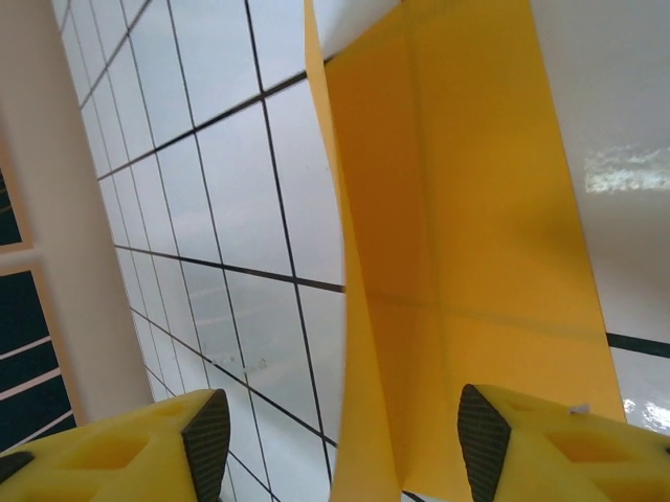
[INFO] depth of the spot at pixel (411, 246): 159 millimeters
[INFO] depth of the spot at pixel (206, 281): 346 millimeters
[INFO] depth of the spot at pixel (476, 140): 127 millimeters
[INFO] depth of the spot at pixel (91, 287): 646 millimeters
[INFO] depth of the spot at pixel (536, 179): 116 millimeters
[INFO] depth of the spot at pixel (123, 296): 669 millimeters
